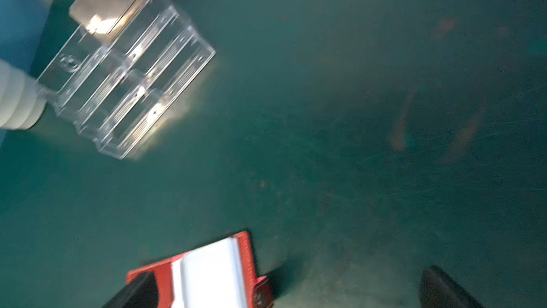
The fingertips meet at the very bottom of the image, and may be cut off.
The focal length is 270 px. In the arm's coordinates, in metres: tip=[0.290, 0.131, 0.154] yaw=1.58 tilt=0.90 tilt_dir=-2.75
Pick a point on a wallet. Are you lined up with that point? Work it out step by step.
Wallet: pixel (210, 307)
Where the gripper would land, going straight down: (357, 268)
Offset right in the image ~ -0.140 m
Offset up in the image ~ -0.038 m
Image right, in the arm's axes = (cos(yaw), sin(yaw)) = (cos(1.58), sin(1.58)) = (-0.009, 1.000)
Image up, in the arm's axes = (-sin(yaw), cos(yaw)) = (-1.000, -0.009)
Move = offset right * image right + offset up * image up = -0.140 * (-0.009, 1.000) + (-0.038) * (-1.000, -0.009) = (0.039, -0.140) m
New position = tip + move = (0.290, 0.131) + (0.039, -0.140) = (0.329, -0.009) m
Distance to move = sqrt(0.039**2 + (-0.140)**2) = 0.145 m
Lined up (within 0.02 m)? 0.145 >= 0.02, so no
